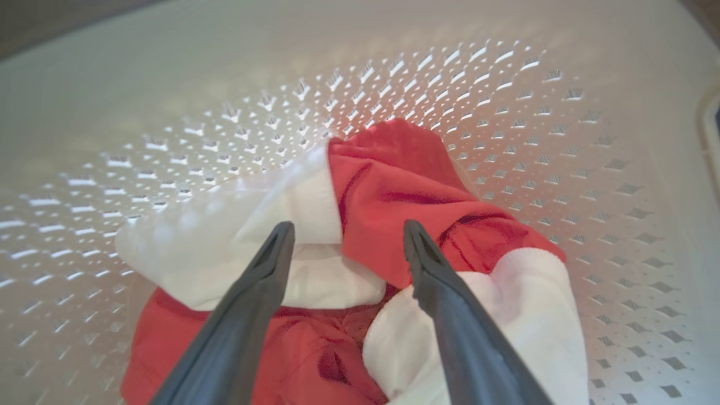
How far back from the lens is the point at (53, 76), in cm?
About 17.6 cm.
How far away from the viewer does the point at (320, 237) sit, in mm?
About 123 mm.
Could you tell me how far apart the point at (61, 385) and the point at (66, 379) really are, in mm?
About 3 mm.
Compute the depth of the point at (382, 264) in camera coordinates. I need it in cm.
About 12.1 cm.
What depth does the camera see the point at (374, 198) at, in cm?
About 12.7 cm.
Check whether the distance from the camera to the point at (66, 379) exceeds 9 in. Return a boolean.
False
